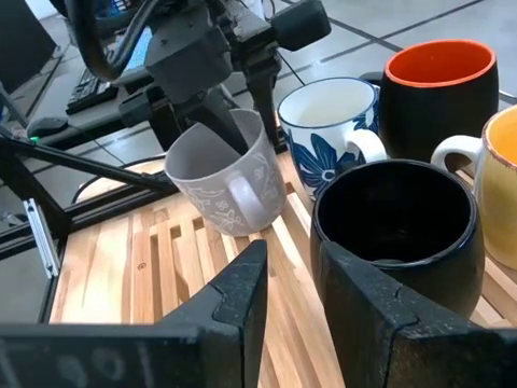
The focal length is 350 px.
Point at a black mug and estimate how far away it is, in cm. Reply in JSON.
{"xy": [394, 210], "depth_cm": 24.4}
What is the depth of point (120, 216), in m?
0.707
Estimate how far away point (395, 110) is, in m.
0.308
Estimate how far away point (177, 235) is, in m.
0.395
